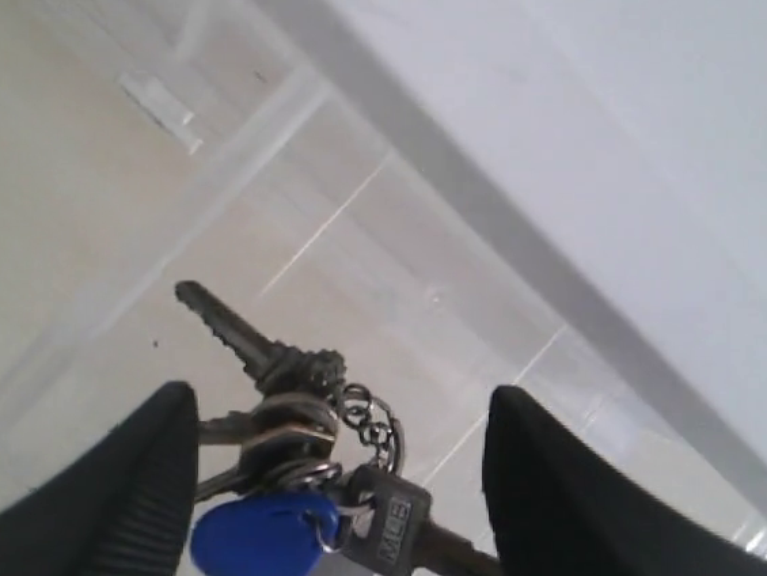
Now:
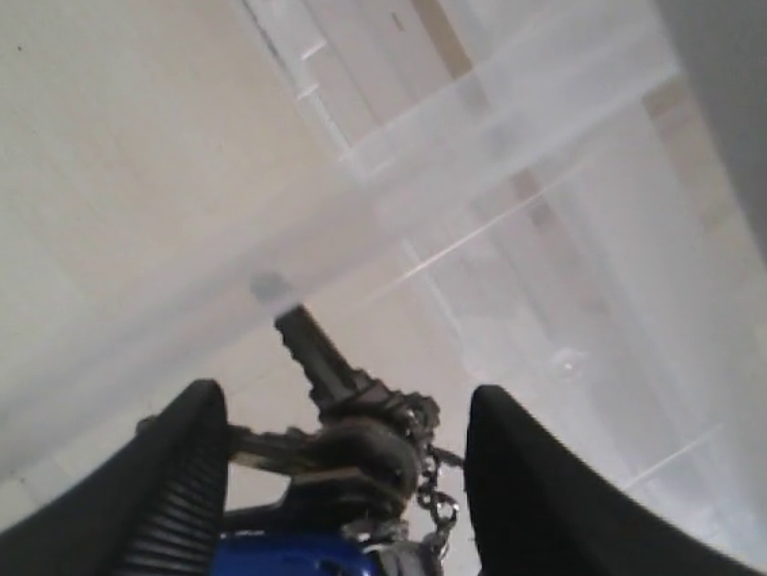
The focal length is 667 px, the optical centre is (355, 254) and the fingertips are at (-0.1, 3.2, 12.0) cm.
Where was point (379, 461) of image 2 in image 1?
[309, 413]
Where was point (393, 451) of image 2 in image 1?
[317, 402]
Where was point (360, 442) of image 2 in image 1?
[291, 401]
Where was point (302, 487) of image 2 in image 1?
[252, 449]
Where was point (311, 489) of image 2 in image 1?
[260, 449]
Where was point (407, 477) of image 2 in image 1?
[333, 421]
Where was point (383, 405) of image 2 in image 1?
[300, 365]
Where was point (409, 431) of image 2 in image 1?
[325, 381]
